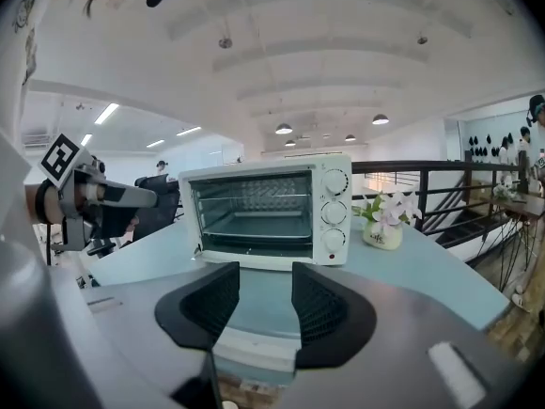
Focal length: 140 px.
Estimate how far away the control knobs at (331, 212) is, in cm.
28.0
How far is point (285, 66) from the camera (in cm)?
265.7
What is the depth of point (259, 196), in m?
0.559
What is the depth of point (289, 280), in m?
0.289
